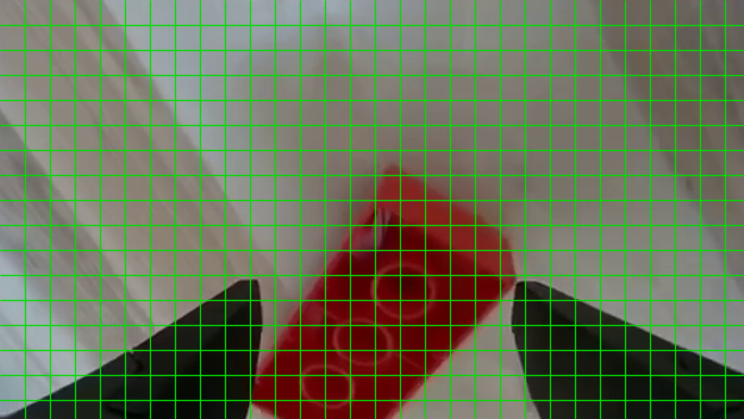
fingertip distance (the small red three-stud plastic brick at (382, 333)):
0.006m.
